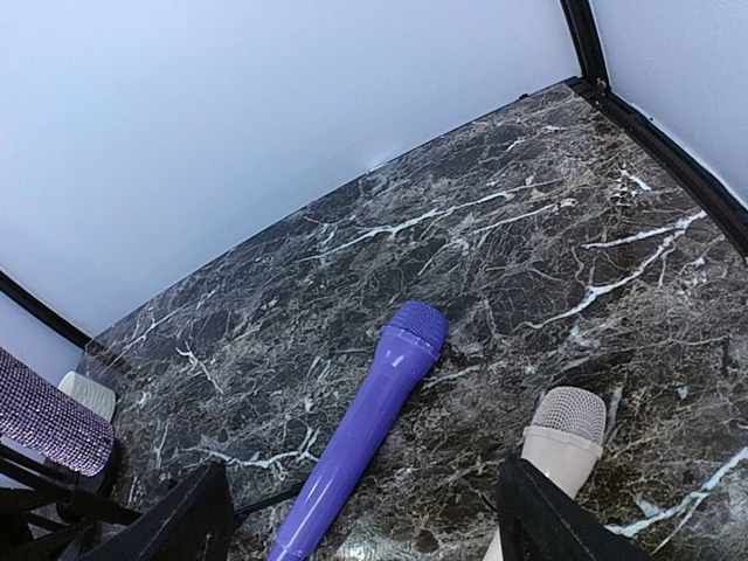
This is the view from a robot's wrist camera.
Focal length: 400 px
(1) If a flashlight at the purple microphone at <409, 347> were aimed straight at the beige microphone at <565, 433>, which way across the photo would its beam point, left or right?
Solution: right
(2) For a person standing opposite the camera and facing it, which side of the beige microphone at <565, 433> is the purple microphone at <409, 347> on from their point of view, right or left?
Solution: right
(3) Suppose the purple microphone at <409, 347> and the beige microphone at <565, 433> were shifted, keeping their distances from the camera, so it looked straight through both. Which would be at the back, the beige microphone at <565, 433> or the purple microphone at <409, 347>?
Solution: the purple microphone
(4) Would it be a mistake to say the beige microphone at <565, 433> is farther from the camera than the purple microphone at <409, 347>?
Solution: yes
